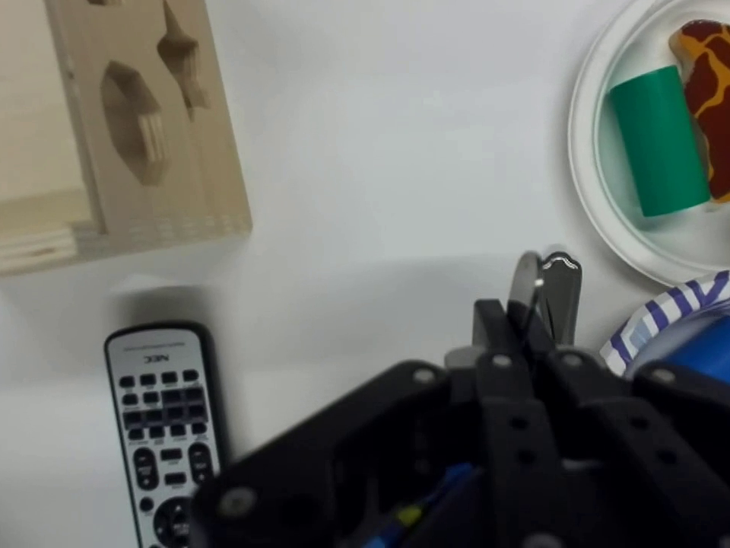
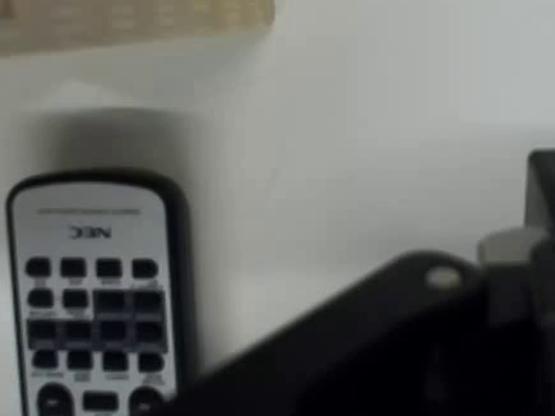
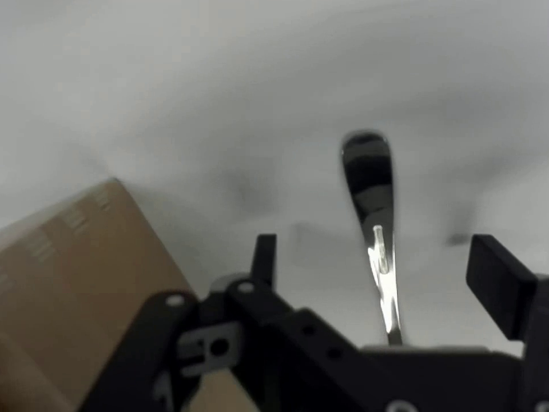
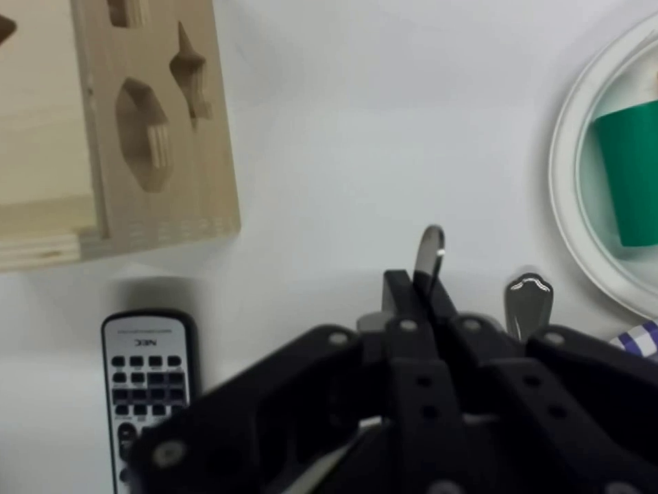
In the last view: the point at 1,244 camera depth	13.4 cm
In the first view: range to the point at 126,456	27.2 cm
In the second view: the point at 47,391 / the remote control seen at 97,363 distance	1.7 cm
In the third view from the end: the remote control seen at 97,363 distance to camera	26.6 cm
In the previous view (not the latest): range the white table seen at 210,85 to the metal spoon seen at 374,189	7.6 cm
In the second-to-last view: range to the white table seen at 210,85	16.2 cm
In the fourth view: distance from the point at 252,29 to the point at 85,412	23.5 cm
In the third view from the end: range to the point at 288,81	26.2 cm
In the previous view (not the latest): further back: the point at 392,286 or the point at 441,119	the point at 392,286
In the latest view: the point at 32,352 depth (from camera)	29.1 cm
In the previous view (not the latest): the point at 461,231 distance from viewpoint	17.2 cm
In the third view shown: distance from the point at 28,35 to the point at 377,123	13.7 cm
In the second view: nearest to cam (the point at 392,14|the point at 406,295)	the point at 406,295
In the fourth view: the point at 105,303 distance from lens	28.3 cm
